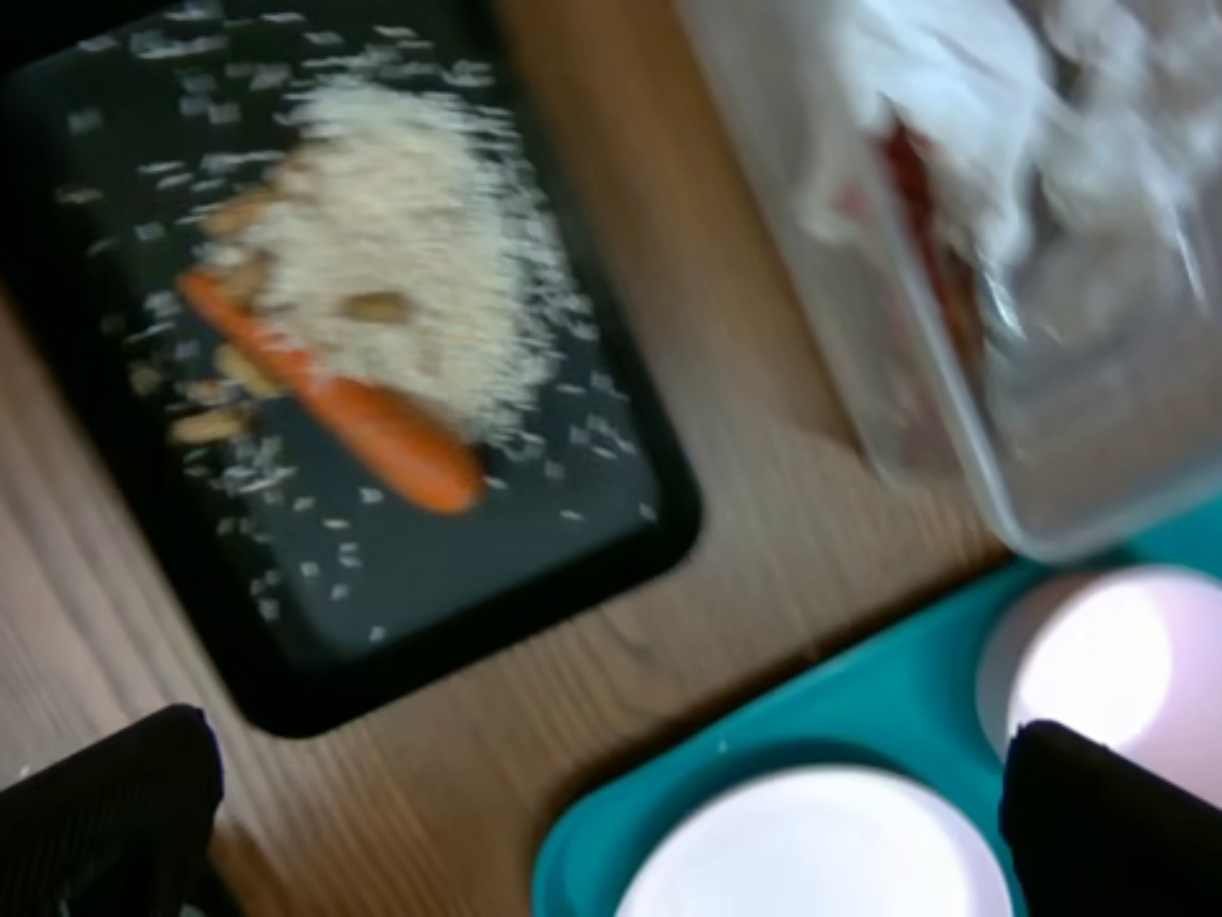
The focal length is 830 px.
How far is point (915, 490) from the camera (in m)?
0.355
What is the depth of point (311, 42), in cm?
30.1
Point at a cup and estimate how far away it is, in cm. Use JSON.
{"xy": [1129, 653], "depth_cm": 36.9}
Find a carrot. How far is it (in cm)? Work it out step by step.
Location: (411, 449)
Endpoints: (187, 273), (475, 504)
Size in pixels = sqrt((475 - 187)^2 + (504 - 273)^2) = 369 px
Physical size ≈ 13.3 cm
Depth = focal length * physical size / size in pixels = 830 * 13.3 / 369 = 29.9 cm
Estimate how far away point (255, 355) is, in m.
0.298
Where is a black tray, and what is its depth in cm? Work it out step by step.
Location: (42, 110)
Endpoints: (66, 393), (552, 165)
Size in pixels = sqrt((552 - 66)^2 + (393 - 165)^2) = 537 px
Physical size ≈ 20.0 cm
Depth = focal length * physical size / size in pixels = 830 * 20.0 / 537 = 30.9 cm
